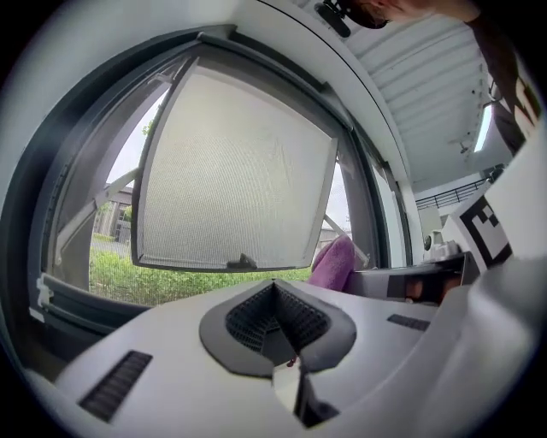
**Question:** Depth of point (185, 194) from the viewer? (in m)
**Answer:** 0.366

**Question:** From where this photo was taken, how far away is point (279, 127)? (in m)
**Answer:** 0.475

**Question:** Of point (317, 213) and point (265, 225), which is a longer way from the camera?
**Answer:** point (317, 213)

